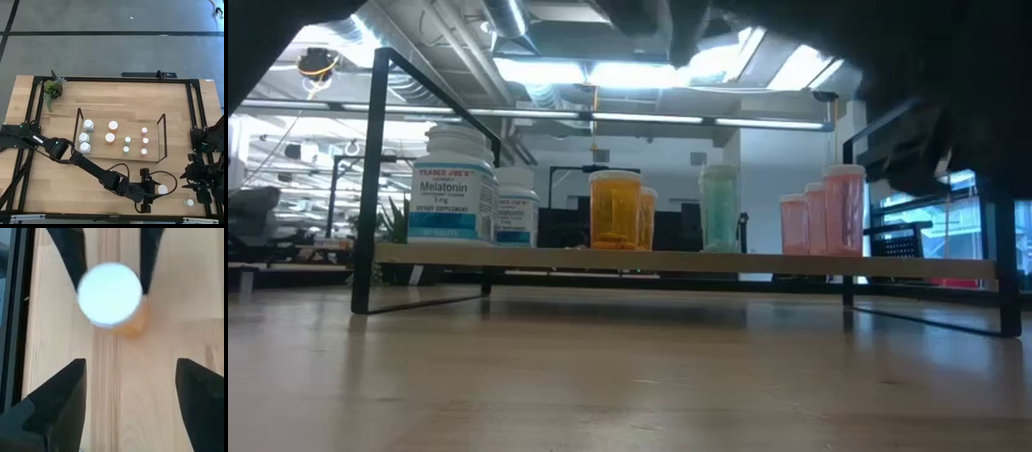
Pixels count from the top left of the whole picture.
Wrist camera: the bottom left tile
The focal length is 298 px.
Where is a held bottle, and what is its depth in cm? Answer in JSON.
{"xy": [110, 295], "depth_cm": 20.1}
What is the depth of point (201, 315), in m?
0.267
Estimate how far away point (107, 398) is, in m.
0.269
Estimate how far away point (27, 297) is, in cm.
31.8
